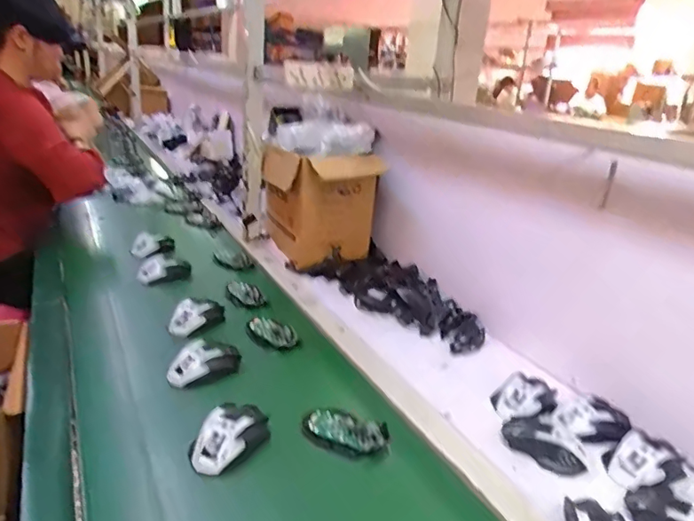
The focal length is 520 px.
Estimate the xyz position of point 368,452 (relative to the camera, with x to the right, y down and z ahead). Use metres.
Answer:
(0.028, 0.244, 0.659)

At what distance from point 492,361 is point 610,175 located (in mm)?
354

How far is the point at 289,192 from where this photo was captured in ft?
3.94

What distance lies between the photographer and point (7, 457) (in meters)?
0.89

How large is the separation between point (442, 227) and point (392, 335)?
1.236ft

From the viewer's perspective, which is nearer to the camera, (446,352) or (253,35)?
(446,352)

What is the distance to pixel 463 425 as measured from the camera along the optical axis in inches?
28.55

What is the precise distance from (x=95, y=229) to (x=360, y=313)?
0.93m

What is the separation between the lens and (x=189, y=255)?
1.30 m

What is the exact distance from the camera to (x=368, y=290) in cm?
111.2

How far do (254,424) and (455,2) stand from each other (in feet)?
4.09

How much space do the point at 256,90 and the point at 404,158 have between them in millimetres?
384

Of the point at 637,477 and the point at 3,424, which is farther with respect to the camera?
the point at 3,424

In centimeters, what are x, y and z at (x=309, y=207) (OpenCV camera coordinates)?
(-8.5, -12.1, 118.6)

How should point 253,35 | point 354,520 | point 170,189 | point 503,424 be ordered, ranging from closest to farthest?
point 354,520 < point 503,424 < point 253,35 < point 170,189

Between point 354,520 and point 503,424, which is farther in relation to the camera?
point 503,424

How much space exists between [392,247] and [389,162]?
0.661 ft

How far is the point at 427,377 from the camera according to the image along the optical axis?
0.82 metres

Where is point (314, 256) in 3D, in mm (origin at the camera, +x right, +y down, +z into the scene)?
(-77, -8, 1239)

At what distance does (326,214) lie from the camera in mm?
1177

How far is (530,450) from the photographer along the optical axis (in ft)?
2.19

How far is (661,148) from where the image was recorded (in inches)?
33.24

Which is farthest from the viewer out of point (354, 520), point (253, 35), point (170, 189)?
point (170, 189)
